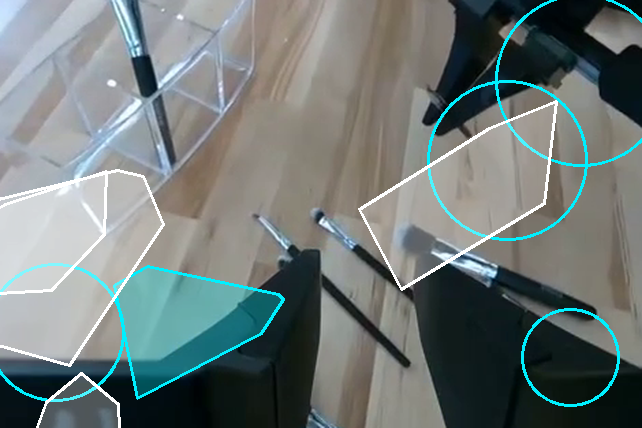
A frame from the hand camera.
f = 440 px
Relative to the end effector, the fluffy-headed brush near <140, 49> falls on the left.
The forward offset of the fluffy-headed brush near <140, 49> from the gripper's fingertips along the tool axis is 0.201 metres.
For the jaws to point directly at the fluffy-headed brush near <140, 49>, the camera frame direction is up.
